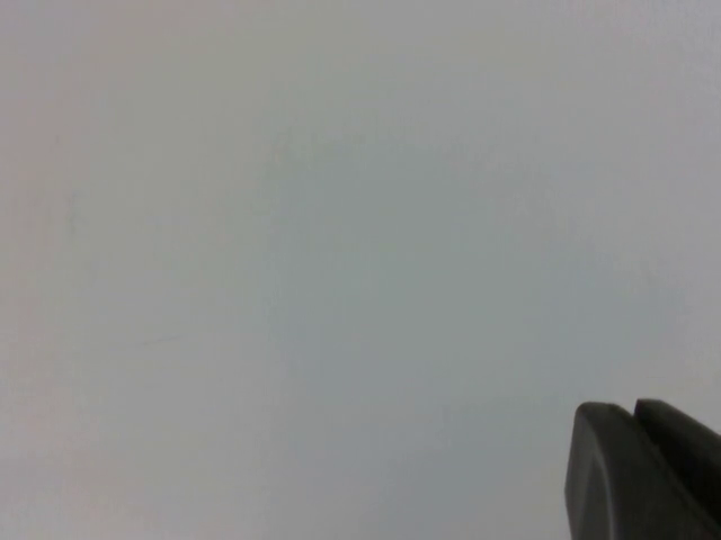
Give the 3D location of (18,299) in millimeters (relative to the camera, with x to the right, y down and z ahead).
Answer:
(-167, 11, 335)

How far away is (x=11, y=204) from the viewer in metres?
0.334

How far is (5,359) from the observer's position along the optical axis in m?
0.335

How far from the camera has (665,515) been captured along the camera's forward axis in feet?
0.262

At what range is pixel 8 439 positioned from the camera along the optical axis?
335 millimetres

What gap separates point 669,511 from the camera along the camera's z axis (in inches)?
3.18

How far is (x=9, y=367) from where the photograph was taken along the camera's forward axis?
0.335 meters

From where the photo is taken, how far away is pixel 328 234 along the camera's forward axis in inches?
13.03

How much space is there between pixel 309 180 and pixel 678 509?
0.880 ft

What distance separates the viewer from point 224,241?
13.08 inches

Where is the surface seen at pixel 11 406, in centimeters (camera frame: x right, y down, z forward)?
(-17.0, 6.3, 33.5)

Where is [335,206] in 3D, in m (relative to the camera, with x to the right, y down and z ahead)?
(-0.014, -0.034, 0.331)

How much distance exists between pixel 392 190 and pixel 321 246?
44 mm

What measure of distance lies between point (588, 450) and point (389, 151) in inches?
9.48

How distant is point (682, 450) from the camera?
9.7 cm
